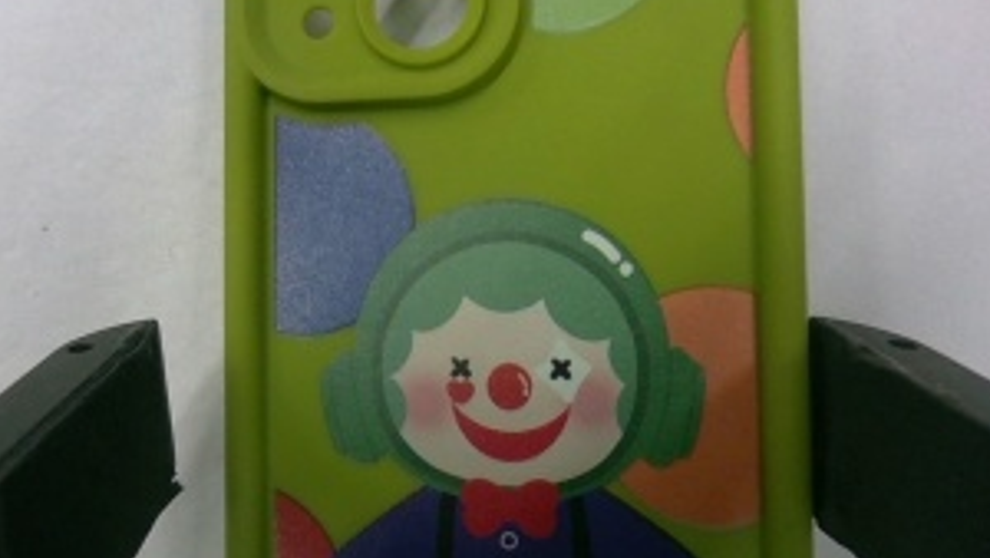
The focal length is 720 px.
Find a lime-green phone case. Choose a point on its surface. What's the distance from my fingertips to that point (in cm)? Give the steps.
Where the fingertips would meet: pixel (483, 348), depth ≈ 11.4 cm
Lime-green phone case: pixel (523, 480), depth ≈ 9.4 cm
Forward = object depth - fingertip depth = 9.4 - 11.4 = -2.0 cm
Right of the fingertips ≈ 0.4 cm
Down from the fingertips ≈ 1.6 cm
Total distance = sqrt(forward^2 + right^2 + down^2) = sqrt((-2.0)^2 + 0.4^2 + 1.6^2) = 2.6 cm
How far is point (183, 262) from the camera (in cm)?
11.4
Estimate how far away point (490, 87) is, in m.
0.099
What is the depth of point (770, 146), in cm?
8.9
